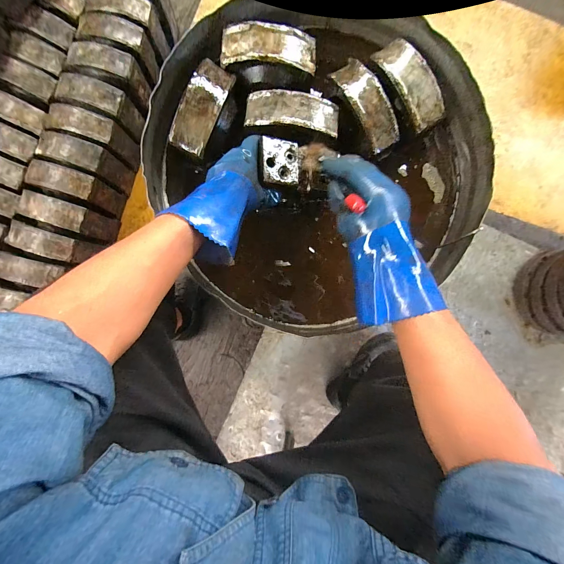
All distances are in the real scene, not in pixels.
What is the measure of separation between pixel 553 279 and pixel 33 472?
1104mm

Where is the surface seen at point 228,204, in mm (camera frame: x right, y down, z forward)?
(-69, -101, 356)

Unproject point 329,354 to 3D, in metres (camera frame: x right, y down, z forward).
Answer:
(0.145, 0.221, 0.829)

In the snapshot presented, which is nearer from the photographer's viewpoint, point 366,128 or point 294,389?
point 366,128

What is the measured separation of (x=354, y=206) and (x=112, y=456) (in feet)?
1.095

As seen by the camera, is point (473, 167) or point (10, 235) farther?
point (10, 235)

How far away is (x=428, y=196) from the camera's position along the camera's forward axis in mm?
546

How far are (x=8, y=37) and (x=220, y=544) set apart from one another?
43.09 inches

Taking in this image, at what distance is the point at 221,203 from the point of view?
1.148 ft

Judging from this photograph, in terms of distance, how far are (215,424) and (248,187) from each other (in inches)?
28.81

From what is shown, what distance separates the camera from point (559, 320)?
0.797 meters

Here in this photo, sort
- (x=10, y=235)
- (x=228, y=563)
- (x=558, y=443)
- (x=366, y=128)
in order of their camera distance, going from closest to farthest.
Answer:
(x=228, y=563)
(x=366, y=128)
(x=10, y=235)
(x=558, y=443)

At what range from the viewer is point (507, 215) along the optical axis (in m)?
0.928

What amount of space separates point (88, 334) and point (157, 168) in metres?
0.361

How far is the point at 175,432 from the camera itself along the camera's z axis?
1.334 ft

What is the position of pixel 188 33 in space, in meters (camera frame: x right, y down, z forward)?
(-0.150, -0.398, 0.437)

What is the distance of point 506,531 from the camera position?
0.667 feet

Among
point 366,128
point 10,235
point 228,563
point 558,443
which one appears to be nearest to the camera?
point 228,563

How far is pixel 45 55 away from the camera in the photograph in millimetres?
684

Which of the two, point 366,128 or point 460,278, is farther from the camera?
point 460,278

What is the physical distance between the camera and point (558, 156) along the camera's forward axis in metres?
0.934

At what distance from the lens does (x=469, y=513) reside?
0.748ft

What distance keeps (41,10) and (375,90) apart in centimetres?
85.3
